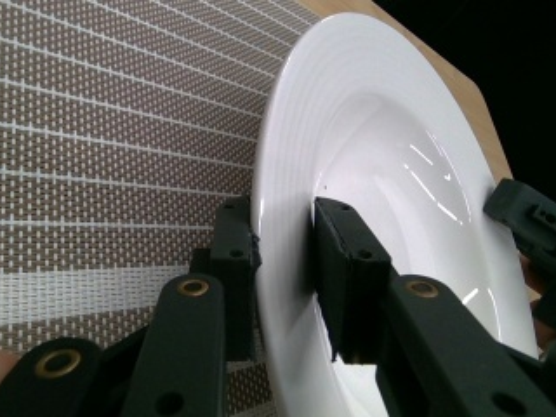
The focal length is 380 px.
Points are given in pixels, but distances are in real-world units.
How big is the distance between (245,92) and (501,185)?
0.16 m

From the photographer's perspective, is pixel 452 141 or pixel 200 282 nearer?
pixel 200 282

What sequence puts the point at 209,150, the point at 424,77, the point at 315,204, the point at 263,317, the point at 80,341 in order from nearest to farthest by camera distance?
the point at 80,341
the point at 263,317
the point at 315,204
the point at 209,150
the point at 424,77

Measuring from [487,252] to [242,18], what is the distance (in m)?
0.17

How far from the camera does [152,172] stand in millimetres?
114

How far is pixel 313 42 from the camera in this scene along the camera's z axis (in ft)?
0.38

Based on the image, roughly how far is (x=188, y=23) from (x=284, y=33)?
6.7 centimetres

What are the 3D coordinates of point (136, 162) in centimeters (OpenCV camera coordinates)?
(-4.3, -1.4, 11.1)

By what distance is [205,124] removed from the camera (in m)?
0.14

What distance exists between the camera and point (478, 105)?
47.4 centimetres

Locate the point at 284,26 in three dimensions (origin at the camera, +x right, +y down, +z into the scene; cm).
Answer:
(0.3, -9.6, 20.0)

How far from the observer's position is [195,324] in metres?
0.06

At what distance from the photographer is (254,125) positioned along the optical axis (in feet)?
0.51

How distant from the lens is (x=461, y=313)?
0.07 meters

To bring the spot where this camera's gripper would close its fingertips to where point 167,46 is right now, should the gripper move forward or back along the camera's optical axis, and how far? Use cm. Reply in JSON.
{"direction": "forward", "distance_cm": 2.0}

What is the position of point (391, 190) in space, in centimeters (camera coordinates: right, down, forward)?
(5.7, -0.9, 19.7)

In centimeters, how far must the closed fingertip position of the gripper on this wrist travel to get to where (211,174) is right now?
3.6

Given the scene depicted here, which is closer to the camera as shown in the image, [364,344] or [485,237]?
[364,344]

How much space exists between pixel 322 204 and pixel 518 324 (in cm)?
16.7

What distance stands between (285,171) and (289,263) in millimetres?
23

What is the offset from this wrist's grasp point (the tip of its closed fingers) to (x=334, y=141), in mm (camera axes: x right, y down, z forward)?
(22, -35, 52)

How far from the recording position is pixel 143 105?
0.388 ft

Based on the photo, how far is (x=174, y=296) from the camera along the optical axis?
6.7 cm

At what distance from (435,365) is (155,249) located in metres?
0.08

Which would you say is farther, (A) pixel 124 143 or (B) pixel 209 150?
(B) pixel 209 150

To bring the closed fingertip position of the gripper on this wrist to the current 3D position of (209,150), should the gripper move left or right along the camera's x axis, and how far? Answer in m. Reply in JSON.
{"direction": "left", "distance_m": 0.026}

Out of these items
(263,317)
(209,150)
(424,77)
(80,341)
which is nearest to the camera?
(80,341)
